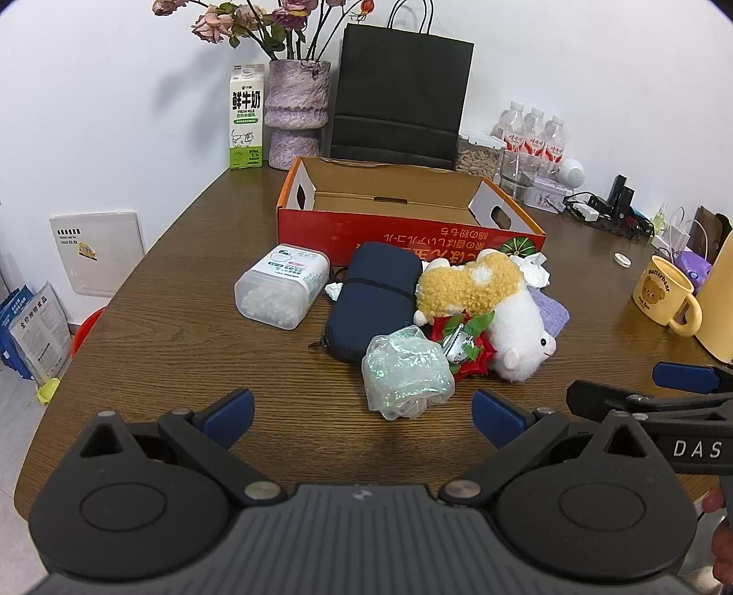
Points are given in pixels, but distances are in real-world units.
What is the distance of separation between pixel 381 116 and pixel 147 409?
63.0cm

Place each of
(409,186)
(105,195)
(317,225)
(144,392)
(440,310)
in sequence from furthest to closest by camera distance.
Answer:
1. (105,195)
2. (409,186)
3. (317,225)
4. (440,310)
5. (144,392)

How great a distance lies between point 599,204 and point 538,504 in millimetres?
997

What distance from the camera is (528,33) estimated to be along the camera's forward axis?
536mm

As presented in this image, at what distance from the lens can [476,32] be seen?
21.74 inches

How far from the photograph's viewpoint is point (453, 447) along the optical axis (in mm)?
232

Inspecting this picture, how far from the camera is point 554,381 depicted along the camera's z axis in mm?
293

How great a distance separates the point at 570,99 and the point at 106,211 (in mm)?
1338

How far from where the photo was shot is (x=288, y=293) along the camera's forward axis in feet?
0.957

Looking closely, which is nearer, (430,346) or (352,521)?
(352,521)

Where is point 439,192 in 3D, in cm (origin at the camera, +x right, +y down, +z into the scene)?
(13.4, -20.1, 57.1)

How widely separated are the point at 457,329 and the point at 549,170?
0.681 m

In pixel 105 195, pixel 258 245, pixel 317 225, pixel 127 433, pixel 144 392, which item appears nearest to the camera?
pixel 127 433

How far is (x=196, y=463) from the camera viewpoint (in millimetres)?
67

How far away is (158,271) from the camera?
35.7cm

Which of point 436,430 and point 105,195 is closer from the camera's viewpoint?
point 436,430

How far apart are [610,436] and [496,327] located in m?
0.209

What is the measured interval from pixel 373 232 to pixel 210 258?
20.0 cm

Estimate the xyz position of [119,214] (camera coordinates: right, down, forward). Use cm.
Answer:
(-72.7, -27.3, 80.5)

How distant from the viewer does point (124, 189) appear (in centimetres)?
76.7

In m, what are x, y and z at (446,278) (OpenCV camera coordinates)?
(0.073, -0.025, 0.296)

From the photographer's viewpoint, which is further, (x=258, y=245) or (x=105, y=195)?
(x=105, y=195)

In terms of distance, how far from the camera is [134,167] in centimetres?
73.1
